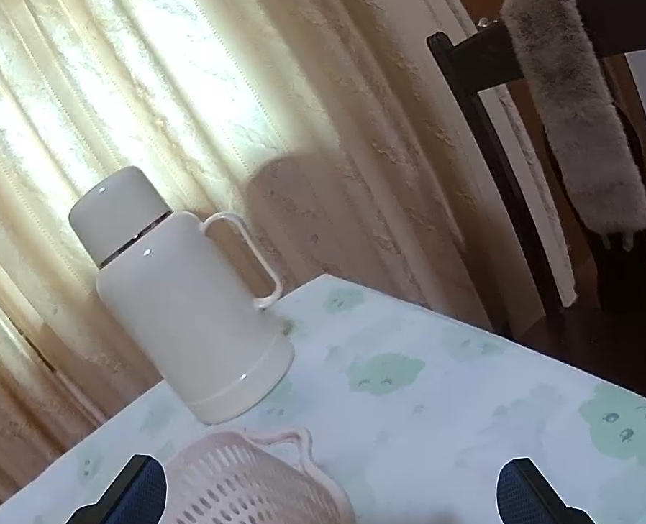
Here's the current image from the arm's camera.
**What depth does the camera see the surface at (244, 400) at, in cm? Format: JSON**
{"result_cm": 38.4}

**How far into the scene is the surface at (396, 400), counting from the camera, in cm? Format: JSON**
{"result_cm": 29.3}

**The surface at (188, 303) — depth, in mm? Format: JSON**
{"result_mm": 367}

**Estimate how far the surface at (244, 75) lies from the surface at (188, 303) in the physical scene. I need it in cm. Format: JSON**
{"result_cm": 75.1}

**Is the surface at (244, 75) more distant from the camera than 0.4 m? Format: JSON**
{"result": true}

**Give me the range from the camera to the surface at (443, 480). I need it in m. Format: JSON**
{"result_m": 0.210}

